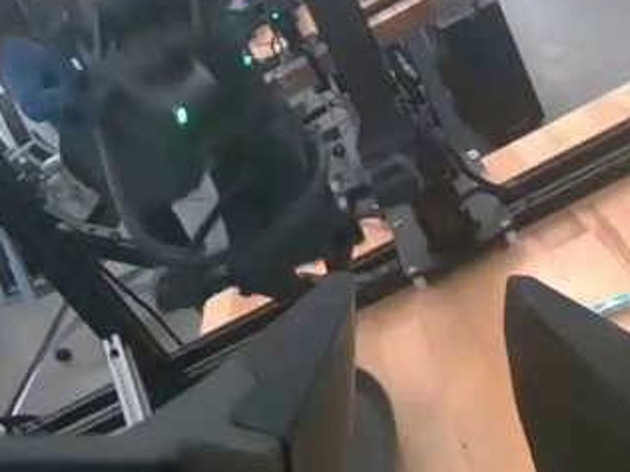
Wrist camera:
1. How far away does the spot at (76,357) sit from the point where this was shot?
That's 122.4 inches.
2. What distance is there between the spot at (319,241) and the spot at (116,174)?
About 4.7 inches, straight-line.
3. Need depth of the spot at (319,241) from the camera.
Roughly 15.3 inches from the viewpoint.
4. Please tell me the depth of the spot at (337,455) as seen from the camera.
3.6 inches.
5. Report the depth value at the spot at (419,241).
About 27.4 inches.
